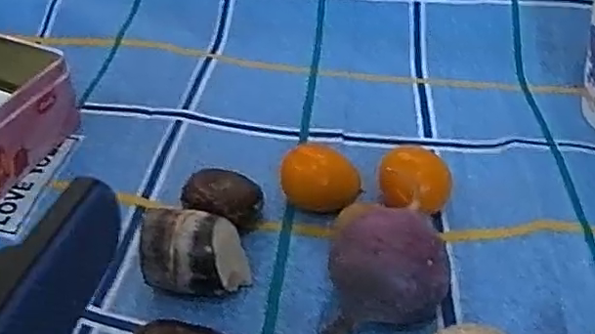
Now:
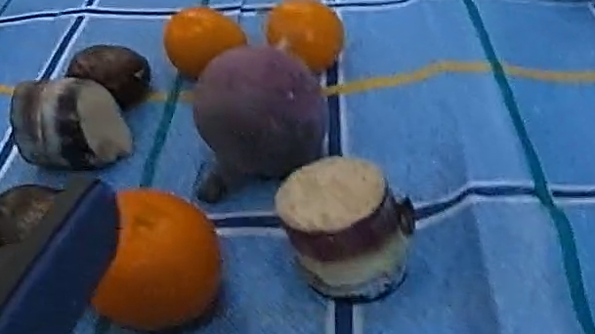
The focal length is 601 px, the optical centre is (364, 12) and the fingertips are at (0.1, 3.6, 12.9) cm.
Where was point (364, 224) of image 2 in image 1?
out of view
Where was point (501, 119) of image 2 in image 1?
[593, 281]
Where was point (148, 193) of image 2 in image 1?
out of view
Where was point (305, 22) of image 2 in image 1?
[421, 174]
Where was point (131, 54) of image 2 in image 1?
[247, 182]
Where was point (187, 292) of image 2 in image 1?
out of view
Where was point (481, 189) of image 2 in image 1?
out of view
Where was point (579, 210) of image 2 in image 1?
out of view
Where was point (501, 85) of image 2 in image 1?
[591, 246]
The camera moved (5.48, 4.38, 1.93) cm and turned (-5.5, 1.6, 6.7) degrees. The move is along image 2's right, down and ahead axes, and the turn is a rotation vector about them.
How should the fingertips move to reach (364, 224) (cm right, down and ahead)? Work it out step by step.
Same point in image 1: out of view, so can't triangulate
Depth by eye ≈ 16.4 cm
Right of the camera ≈ 0.0 cm
Down from the camera ≈ 6.1 cm
From the fingertips = (right, down, depth) - fingertips = (0.0, 6.1, 16.4) - (0.1, 3.6, 12.9) = (-0.1, 2.5, 3.5) cm
Between the fingers? no
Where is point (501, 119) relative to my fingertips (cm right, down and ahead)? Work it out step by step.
Same point in image 1: (593, 281)
Lens distortion: too large to triangulate
Depth by eye ≈ 23.5 cm
Right of the camera ≈ 5.5 cm
Down from the camera ≈ 4.3 cm
From the fingertips = (right, down, depth) - fingertips = (5.5, 4.3, 23.5) - (0.1, 3.6, 12.9) = (5.4, 0.7, 10.6) cm
Between the fingers? no
